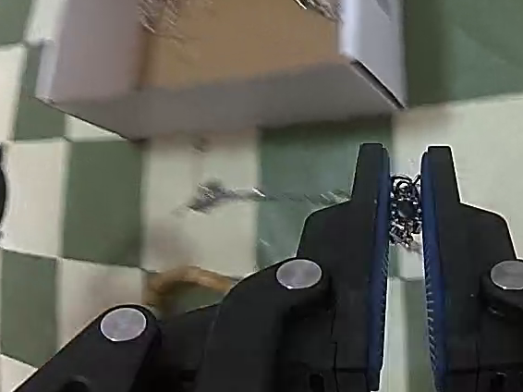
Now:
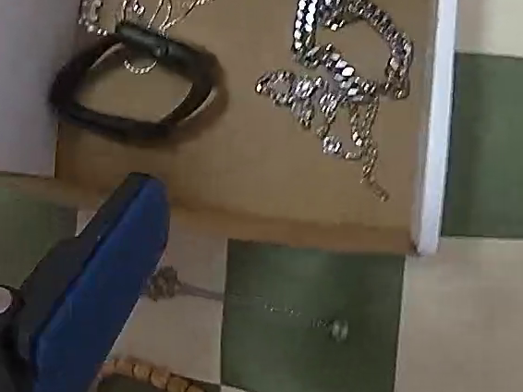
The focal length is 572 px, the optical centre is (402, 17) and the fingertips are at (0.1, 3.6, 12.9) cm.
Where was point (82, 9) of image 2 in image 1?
[143, 4]
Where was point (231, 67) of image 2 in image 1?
[253, 17]
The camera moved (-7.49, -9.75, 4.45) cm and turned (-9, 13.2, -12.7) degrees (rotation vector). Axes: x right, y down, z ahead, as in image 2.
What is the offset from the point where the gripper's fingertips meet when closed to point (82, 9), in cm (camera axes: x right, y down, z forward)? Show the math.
Same point in image 1: (143, 4)
Lens distortion: noticeable, but triangulation still works here
Corrected for the turn = (143, 4) rotated by (9, -13.2, 12.7) degrees = (-25, -179)
Disparity in y = -179 - 9 = -188 px
Pixels from centre = -179 - 17 = -196 px
Depth = (focal length * move down - pixels from centre * move ahead) / disparity = (572 * (-9.75) - (-196) * 4.45) / (-188) = (-5577 - (-872.2)) / (-188) = -4704.8 / (-188) = 25.0 cm
Right of the camera: about -15.7 cm
Down from the camera: about -0.4 cm
Offset = (right, down, depth) - fingertips = (-15.7, -0.4, 25.0) - (0.1, 3.6, 12.9) = (-15.8, -4.0, 12.1) cm
Between the fingers? no
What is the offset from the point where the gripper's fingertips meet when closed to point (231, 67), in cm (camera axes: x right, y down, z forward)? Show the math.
Same point in image 1: (253, 17)
Lens distortion: small
Corrected for the turn = (253, 17) rotated by (9, -13.2, 12.7) degrees = (112, -130)
Disparity in y = -130 - 67 = -197 px
Pixels from centre = -130 - 17 = -147 px
Depth = (focal length * move down - pixels from centre * move ahead) / disparity = (572 * (-9.75) - (-147) * 4.45) / (-197) = (-5577 - (-654.15)) / (-197) = -4922.85 / (-197) = 25.0 cm
Right of the camera: about -7.8 cm
Down from the camera: about 2.3 cm
Offset = (right, down, depth) - fingertips = (-7.8, 2.3, 25.0) - (0.1, 3.6, 12.9) = (-7.9, -1.3, 12.1) cm
Between the fingers? no
